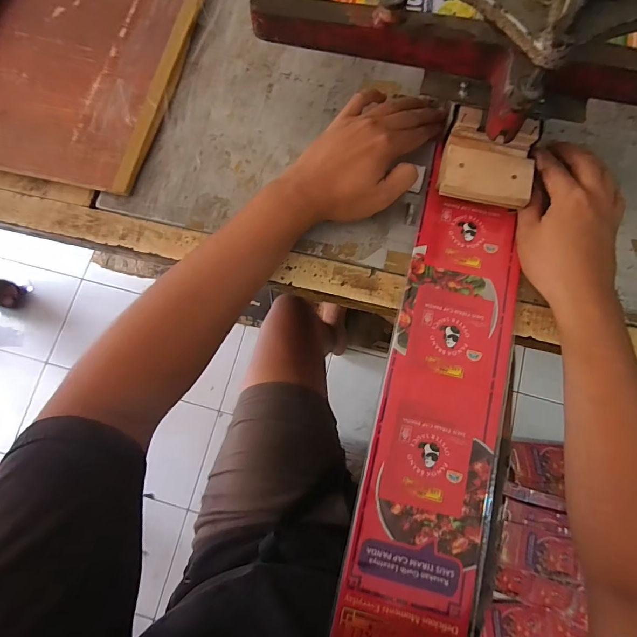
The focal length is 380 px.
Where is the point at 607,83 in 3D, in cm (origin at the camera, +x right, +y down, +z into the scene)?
(25.8, -21.0, 34.1)

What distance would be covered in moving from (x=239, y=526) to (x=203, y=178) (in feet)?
1.450

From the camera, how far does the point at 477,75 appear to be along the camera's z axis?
1.162 ft

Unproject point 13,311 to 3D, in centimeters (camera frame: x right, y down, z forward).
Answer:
(-109.1, -2.6, 136.0)

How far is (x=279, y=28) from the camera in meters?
0.360

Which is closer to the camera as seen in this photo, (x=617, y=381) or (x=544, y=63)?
(x=544, y=63)

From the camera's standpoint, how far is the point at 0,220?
1.305ft

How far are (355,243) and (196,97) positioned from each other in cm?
24.5

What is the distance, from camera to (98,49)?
0.428 meters

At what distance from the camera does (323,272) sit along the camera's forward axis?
0.378m

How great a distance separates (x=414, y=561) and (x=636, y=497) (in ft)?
0.613

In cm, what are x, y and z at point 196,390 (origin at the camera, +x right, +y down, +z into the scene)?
(-38.5, 23.0, 120.6)

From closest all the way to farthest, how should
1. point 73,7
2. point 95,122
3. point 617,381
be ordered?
point 617,381, point 95,122, point 73,7

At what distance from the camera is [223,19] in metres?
0.446

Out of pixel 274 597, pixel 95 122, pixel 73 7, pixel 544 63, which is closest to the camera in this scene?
pixel 544 63

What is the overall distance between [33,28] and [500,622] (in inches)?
63.76

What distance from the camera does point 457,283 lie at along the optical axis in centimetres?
36.5

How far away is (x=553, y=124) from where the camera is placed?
1.361 ft

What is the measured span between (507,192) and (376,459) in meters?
0.269

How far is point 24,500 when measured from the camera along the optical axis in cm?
23.6

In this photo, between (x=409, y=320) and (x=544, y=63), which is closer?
(x=544, y=63)

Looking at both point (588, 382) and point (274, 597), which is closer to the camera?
point (588, 382)

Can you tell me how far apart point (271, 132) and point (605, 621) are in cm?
53.8
